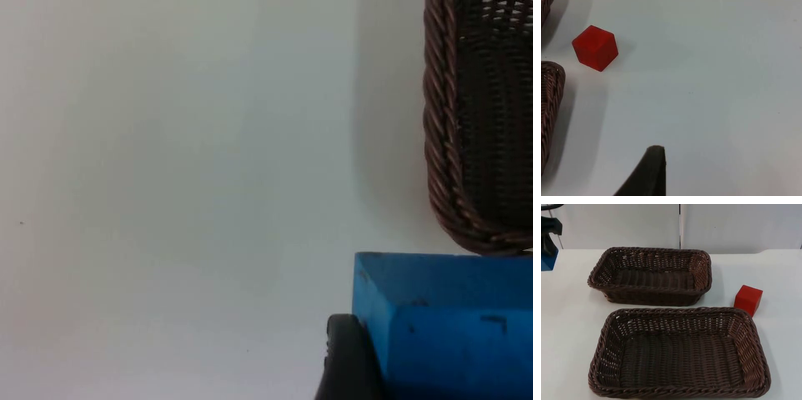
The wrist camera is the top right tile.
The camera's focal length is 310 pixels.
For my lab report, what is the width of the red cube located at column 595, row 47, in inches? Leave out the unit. 3
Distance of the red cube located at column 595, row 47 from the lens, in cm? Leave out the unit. 50
